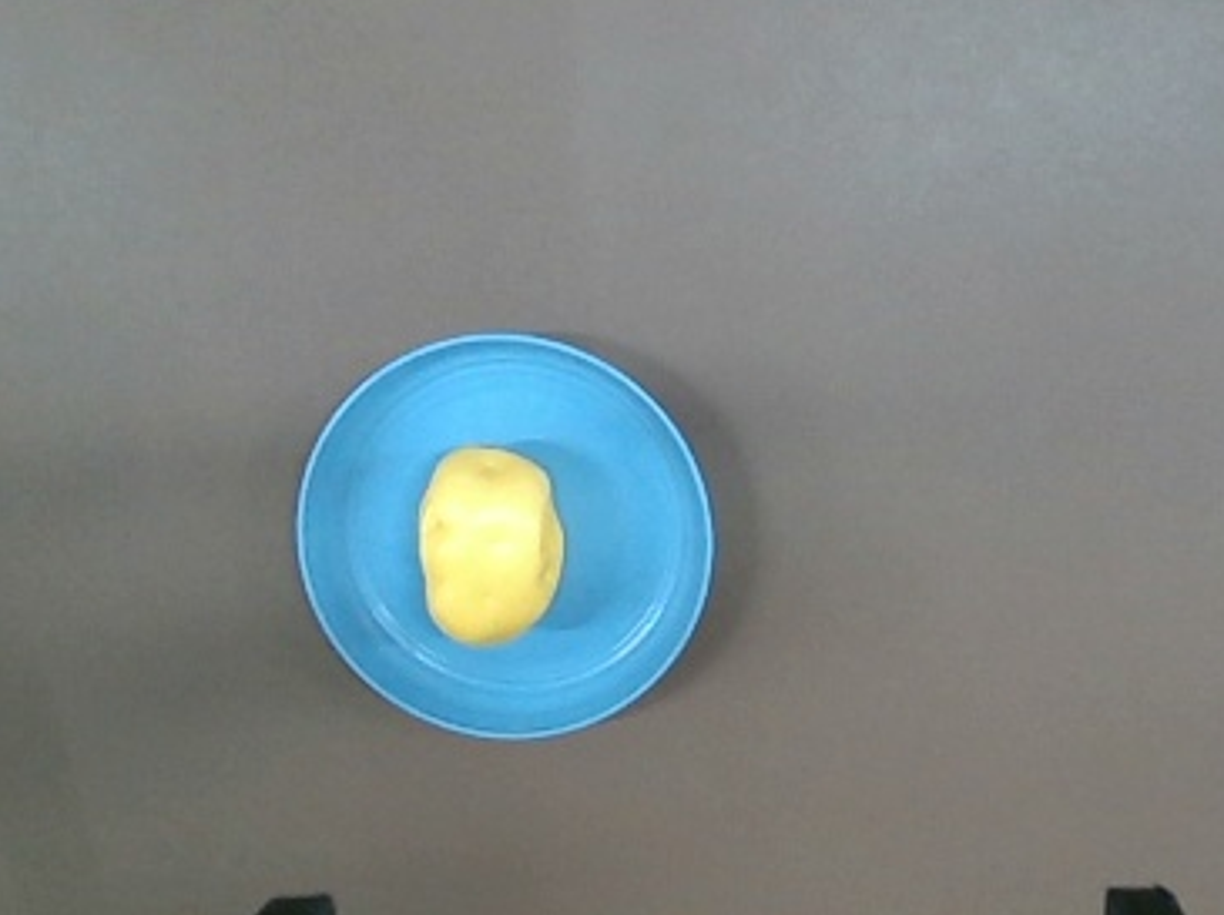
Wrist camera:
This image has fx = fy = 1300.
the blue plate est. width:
198 mm.
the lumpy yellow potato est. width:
64 mm.
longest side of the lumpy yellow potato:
90 mm.
